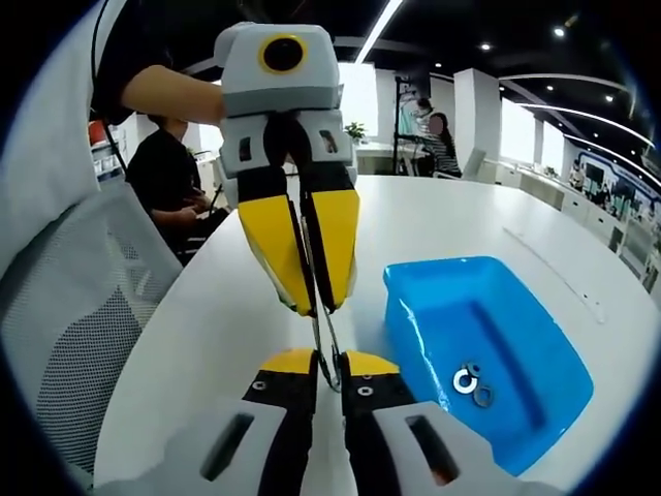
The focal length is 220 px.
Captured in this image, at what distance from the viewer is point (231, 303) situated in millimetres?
204

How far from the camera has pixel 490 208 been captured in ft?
1.500

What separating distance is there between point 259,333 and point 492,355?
202 mm

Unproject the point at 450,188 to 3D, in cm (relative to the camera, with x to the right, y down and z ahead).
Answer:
(38.2, -20.5, 60.3)

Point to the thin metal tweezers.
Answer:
(321, 309)

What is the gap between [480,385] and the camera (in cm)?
10.9

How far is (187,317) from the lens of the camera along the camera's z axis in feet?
0.596

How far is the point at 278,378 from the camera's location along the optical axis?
0.242ft

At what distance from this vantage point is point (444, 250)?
28.2cm

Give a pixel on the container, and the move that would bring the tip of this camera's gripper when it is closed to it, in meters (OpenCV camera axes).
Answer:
[496, 301], offset (0.151, -0.016, 0.033)

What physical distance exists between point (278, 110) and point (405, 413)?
169 millimetres

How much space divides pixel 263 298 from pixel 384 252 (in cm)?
16.2

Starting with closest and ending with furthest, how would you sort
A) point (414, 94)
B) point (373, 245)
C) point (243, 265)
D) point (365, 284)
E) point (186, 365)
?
1. point (186, 365)
2. point (365, 284)
3. point (243, 265)
4. point (373, 245)
5. point (414, 94)

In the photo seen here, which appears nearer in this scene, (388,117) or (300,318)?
(300,318)

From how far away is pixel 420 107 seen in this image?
1482mm

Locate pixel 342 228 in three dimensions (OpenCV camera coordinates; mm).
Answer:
(4, -9, 83)

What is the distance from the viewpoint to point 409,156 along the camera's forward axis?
2.002 meters

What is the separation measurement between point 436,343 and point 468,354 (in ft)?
0.101

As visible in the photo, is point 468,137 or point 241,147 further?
point 468,137

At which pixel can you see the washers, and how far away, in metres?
(470, 380), 0.114 metres
